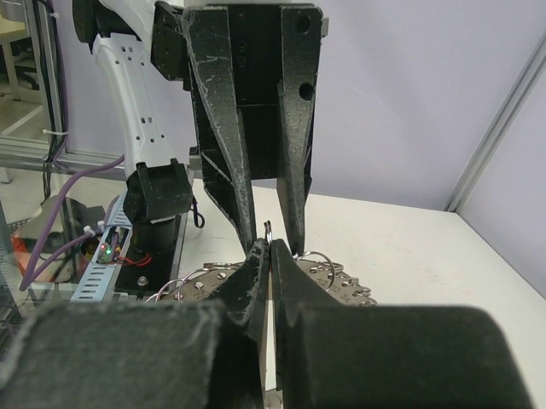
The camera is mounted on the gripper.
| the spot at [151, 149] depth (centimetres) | 45.1 |
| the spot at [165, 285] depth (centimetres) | 46.3 |
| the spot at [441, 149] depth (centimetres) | 85.3 |
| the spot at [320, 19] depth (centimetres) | 16.4 |
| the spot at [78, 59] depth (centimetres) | 64.5 |
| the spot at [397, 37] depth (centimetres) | 69.4 |
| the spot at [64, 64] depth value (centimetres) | 64.7 |
